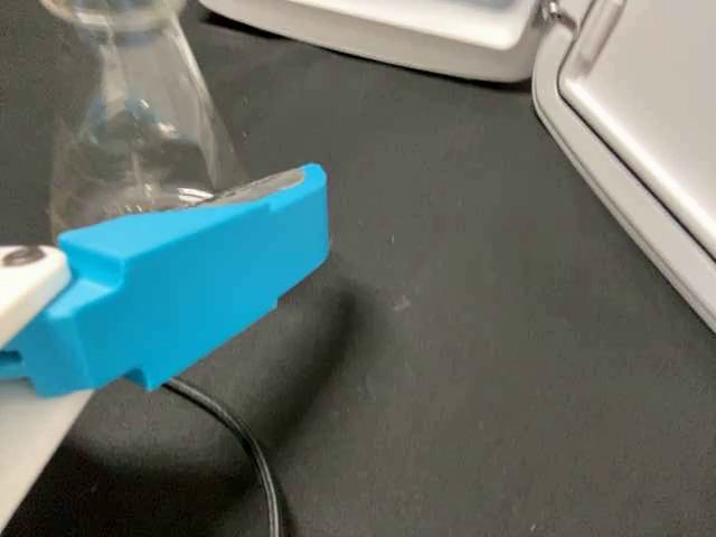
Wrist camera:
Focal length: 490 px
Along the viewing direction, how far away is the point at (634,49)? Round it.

26 cm

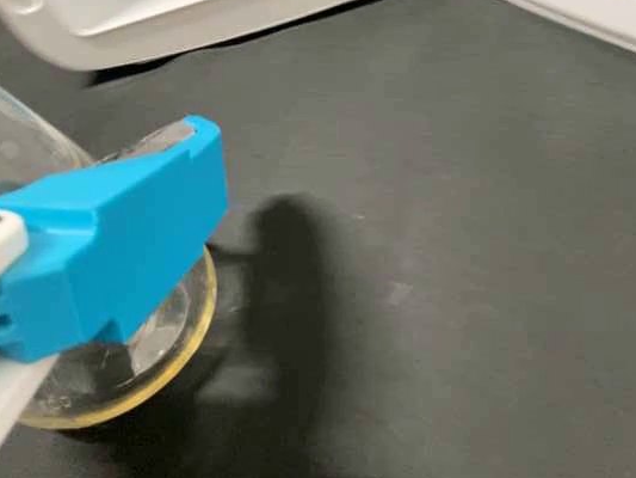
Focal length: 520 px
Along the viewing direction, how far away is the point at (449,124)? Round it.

22 cm

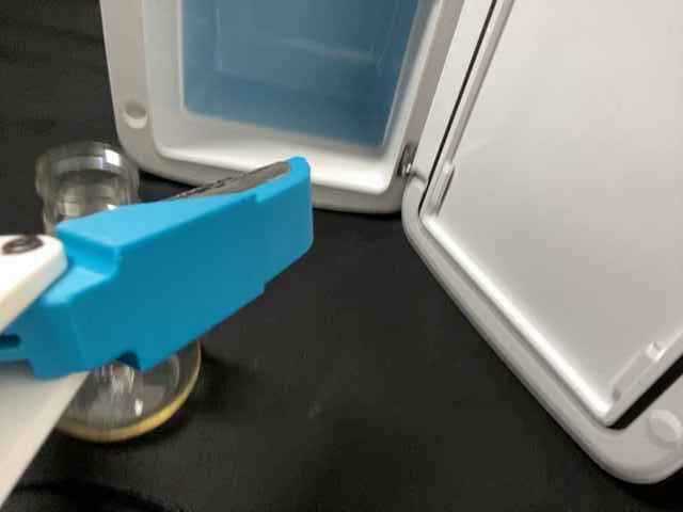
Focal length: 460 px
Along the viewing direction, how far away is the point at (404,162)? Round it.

40 cm

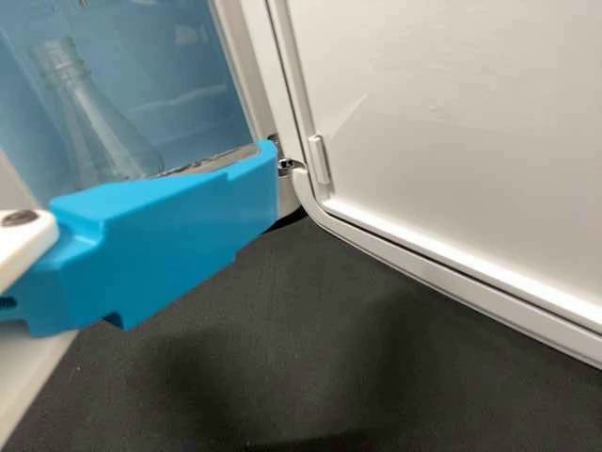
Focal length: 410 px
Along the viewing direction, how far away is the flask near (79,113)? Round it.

44 cm

